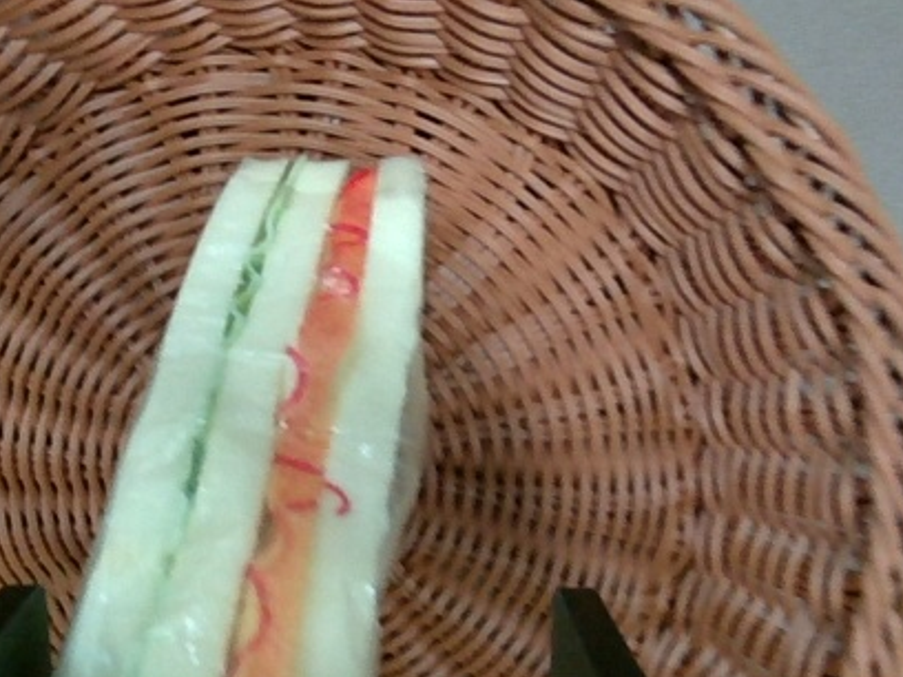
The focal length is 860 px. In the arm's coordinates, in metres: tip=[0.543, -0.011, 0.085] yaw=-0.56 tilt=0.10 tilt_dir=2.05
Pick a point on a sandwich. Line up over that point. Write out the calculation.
Sandwich: at (291, 445)
Spot straight below the gripper: (307, 600)
Error right in the image ≈ -0.002 m
Error up in the image ≈ 0.032 m
Image right, in the arm's axes = (cos(yaw), sin(yaw)) = (cos(-0.56), sin(-0.56)) = (0.847, -0.531)
Image up, in the arm's axes = (-sin(yaw), cos(yaw)) = (0.531, 0.847)
Move = error right * image right + error up * image up = -0.002 * (0.847, -0.531) + 0.032 * (0.531, 0.847) = (0.015, 0.028) m
New position = tip + move = (0.543, -0.011) + (0.015, 0.028) = (0.558, 0.017) m
Distance to move = sqrt(0.015^2 + 0.028^2) = 0.032 m
Already lined up (within 0.02 m)? 0.032 >= 0.02, so no
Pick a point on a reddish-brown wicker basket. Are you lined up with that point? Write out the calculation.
Reddish-brown wicker basket: at (651, 226)
Spot straight below the gripper: (307, 600)
Error right in the image ≈ 0.078 m
Error up in the image ≈ 0.070 m
Image right, in the arm's axes = (cos(yaw), sin(yaw)) = (cos(-0.56), sin(-0.56)) = (0.847, -0.531)
Image up, in the arm's axes = (-sin(yaw), cos(yaw)) = (0.531, 0.847)
Move = error right * image right + error up * image up = 0.078 * (0.847, -0.531) + 0.070 * (0.531, 0.847) = (0.103, 0.018) m
New position = tip + move = (0.543, -0.011) + (0.103, 0.018) = (0.646, 0.007) m
Distance to move = sqrt(0.103^2 + 0.018^2) = 0.105 m
Lined up (within 0.02 m)? 0.105 >= 0.02, so no
